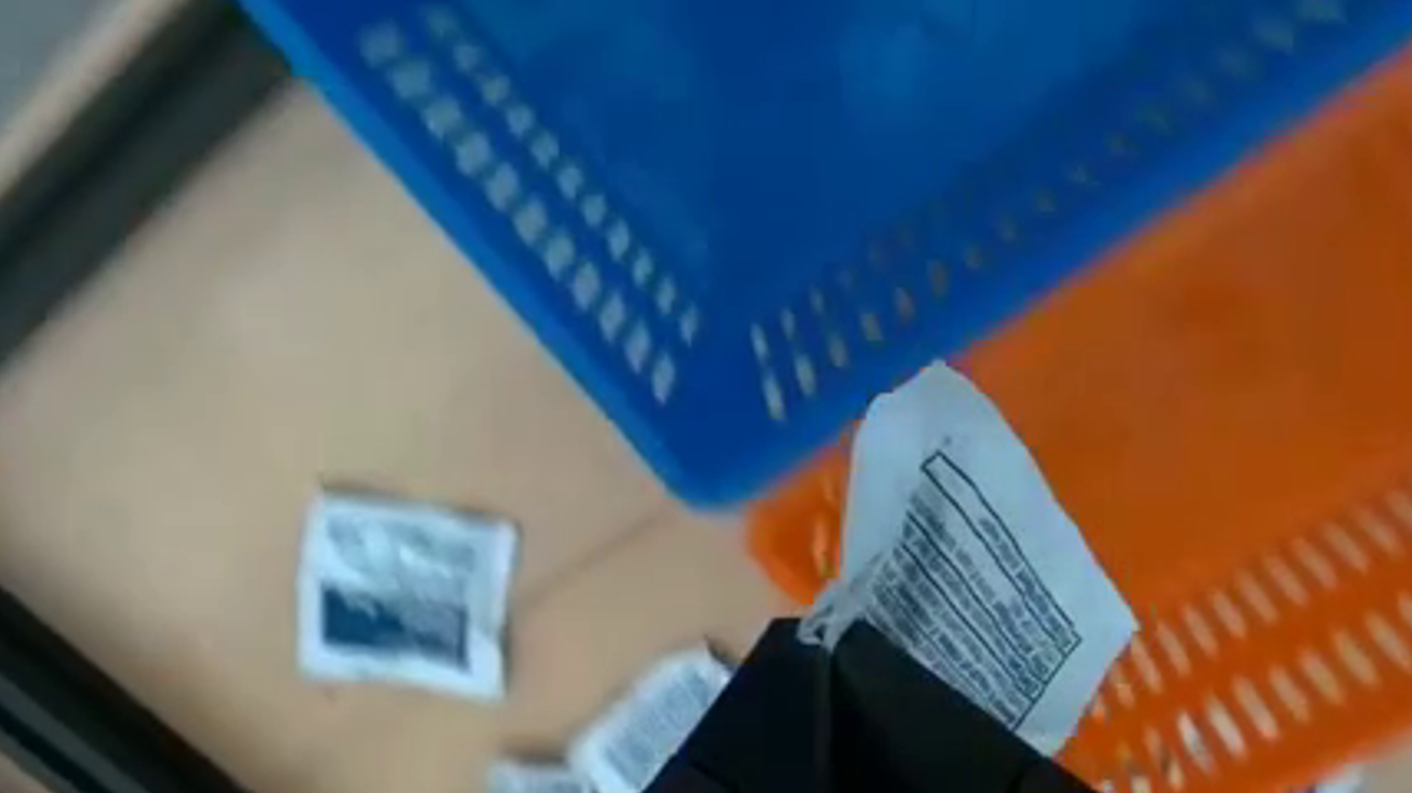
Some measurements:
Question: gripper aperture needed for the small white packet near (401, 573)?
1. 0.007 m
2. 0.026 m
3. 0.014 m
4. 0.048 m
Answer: 4

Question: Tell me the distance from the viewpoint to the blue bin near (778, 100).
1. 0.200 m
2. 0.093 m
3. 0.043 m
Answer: 1

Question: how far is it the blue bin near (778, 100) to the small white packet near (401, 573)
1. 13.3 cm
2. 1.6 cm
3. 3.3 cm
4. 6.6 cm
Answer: 1

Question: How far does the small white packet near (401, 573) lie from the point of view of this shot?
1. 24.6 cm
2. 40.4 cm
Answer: 1

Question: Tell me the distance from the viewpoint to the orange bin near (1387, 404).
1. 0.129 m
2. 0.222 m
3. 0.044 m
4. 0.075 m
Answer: 2

